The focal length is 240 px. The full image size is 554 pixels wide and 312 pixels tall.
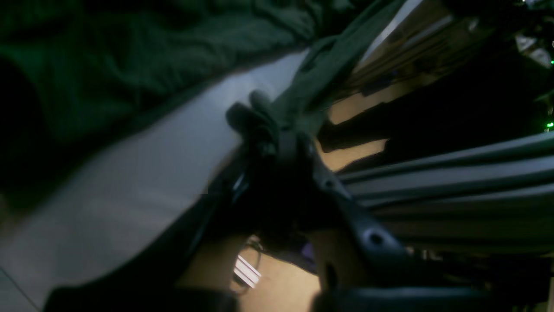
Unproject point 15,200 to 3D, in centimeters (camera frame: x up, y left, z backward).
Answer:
(-2.5, 15.7, -13.5)

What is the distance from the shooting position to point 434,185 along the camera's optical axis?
18.5 cm

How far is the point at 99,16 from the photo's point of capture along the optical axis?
0.173 metres

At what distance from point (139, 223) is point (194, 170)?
0.184 ft

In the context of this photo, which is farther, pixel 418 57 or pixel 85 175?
pixel 418 57

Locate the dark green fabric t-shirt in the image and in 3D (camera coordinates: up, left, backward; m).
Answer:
(130,64), at (0.071, 0.115, -0.177)

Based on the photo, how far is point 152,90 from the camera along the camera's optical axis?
178 millimetres

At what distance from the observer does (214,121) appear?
0.216m

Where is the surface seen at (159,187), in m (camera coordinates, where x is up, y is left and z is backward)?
(-0.022, 0.094, -0.181)

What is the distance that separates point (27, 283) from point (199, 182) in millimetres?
115

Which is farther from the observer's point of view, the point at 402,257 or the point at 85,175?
the point at 85,175

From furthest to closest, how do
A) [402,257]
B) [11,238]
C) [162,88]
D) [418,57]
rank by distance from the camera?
[418,57] → [162,88] → [11,238] → [402,257]

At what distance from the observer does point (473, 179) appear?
164 millimetres

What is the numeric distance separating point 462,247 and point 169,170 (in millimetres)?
239

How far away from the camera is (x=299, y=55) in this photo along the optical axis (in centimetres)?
30.0

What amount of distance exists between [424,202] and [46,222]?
0.853ft

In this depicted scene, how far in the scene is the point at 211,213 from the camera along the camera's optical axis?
0.232 ft

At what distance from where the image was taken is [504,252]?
0.163 metres

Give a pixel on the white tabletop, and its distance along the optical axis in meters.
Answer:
(152, 173), 0.179 meters
